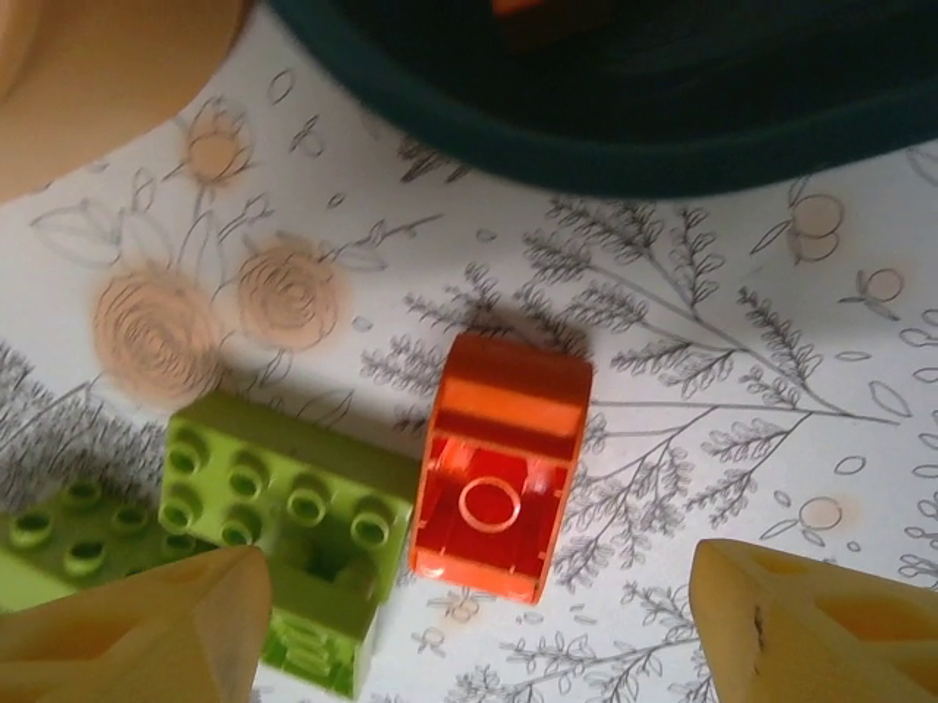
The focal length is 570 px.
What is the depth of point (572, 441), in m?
0.118
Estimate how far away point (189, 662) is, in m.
0.069
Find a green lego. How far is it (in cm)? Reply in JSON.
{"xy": [79, 541], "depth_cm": 15.2}
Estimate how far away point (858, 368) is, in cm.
12.3
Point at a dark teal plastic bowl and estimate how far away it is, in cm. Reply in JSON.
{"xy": [695, 95], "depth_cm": 10.8}
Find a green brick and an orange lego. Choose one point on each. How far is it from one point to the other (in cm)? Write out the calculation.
Green brick: pixel (274, 482), depth ≈ 13.6 cm
Orange lego: pixel (513, 402), depth ≈ 11.9 cm
Difference in the image plane ≈ 5.9 cm
Depth difference = 13.6 − 11.9 = 1.7 cm
Total distance = √(difference in the image plane² + depth difference²) = √(5.9² + 1.7²) = 6.1 cm
